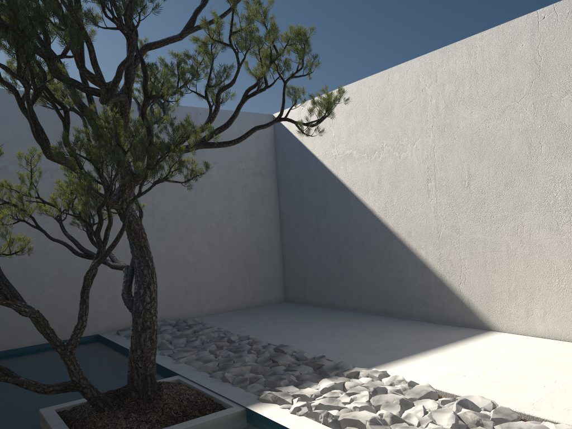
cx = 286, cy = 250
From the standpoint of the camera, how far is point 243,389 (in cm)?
345

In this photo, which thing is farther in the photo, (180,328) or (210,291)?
(210,291)

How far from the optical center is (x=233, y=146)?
683cm

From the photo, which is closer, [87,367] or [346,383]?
[346,383]

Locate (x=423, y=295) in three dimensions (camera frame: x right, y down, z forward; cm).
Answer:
(146, 48, 528)

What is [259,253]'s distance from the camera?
23.2 feet

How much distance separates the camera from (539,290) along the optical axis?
14.0ft

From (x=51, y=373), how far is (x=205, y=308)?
8.07 ft

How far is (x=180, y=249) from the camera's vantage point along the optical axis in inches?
251

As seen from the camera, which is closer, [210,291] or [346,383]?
[346,383]

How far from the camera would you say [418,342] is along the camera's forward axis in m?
4.41

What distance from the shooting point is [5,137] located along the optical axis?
522 cm

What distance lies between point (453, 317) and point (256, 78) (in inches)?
134

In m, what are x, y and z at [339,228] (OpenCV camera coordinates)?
(0.68, -0.28, 6.25)

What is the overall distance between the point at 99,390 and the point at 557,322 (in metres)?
3.76

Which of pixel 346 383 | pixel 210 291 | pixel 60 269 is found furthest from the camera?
pixel 210 291

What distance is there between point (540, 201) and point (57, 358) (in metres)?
4.71

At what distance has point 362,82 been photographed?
5.73 meters

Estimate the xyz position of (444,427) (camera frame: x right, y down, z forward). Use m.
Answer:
(0.82, 0.92, 2.56)

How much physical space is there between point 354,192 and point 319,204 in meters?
0.68

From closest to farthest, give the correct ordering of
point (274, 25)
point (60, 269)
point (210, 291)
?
1. point (274, 25)
2. point (60, 269)
3. point (210, 291)

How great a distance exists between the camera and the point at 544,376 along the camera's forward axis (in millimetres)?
3275

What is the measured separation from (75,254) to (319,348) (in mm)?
2192
